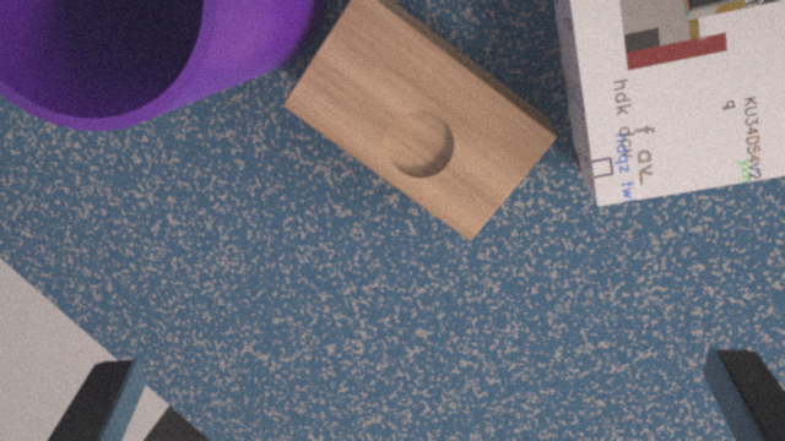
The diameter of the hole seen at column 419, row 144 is 1 in.
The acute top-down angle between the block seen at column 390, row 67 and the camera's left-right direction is 35 deg.
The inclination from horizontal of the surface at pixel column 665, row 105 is 0 deg.
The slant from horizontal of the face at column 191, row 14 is 0 deg.
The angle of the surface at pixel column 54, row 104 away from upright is 1 deg.
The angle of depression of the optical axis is 69 deg.
